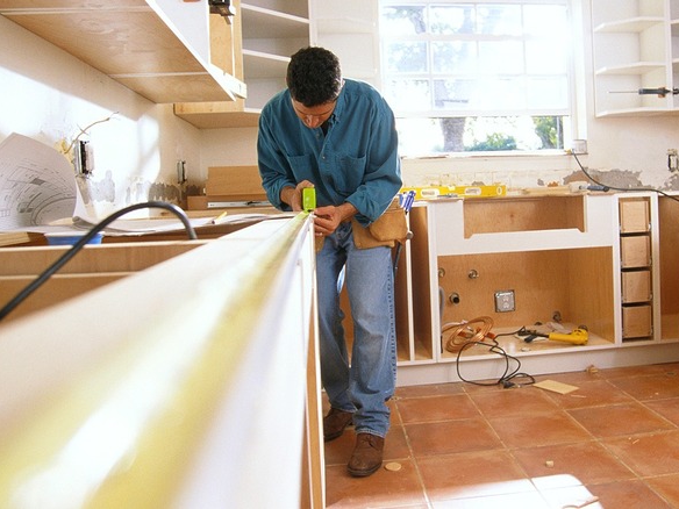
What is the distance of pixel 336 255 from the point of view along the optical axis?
213 cm

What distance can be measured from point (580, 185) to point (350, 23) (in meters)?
1.53

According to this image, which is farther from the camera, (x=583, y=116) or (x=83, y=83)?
(x=583, y=116)

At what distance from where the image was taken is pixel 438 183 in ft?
11.9

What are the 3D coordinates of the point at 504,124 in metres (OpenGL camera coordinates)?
(1.01, 0.79, -3.82)

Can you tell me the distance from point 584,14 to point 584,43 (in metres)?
0.17

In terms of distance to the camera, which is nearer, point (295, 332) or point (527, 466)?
point (295, 332)

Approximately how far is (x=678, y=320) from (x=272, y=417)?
11.1 ft

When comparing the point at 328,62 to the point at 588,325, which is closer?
the point at 328,62

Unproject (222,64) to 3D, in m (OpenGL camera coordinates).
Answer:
(-0.52, 0.85, -2.80)

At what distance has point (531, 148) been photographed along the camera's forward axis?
3.82 metres

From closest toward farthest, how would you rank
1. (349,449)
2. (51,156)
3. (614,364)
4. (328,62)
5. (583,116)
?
(51,156) < (328,62) < (349,449) < (614,364) < (583,116)

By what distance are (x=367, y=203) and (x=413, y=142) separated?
1961mm

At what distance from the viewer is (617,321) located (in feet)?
9.52

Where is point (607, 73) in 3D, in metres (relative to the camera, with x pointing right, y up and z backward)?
(1.57, 1.06, -3.67)

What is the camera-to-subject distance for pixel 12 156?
3.97 feet

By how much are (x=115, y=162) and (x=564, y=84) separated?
2.91 meters

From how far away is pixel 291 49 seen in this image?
362 centimetres

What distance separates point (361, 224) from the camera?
2.00m

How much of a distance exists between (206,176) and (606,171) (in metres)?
2.36

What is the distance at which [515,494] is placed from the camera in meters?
1.73

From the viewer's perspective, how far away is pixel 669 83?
3469 mm

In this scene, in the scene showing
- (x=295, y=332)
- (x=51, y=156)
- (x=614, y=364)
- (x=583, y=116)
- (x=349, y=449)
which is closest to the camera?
(x=295, y=332)
